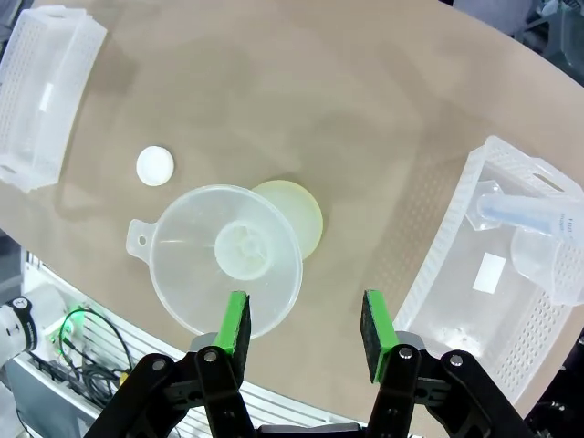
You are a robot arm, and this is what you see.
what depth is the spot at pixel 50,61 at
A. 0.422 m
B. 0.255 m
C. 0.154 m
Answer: A. 0.422 m
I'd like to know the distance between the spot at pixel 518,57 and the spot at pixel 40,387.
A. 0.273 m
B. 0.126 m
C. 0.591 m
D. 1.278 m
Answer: D. 1.278 m
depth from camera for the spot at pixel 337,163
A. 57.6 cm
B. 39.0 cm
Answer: B. 39.0 cm
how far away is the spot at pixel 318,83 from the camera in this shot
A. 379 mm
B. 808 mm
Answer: A. 379 mm
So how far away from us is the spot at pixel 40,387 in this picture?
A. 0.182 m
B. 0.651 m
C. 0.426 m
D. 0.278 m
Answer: B. 0.651 m
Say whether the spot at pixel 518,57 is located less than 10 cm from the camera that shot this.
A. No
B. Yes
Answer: A. No
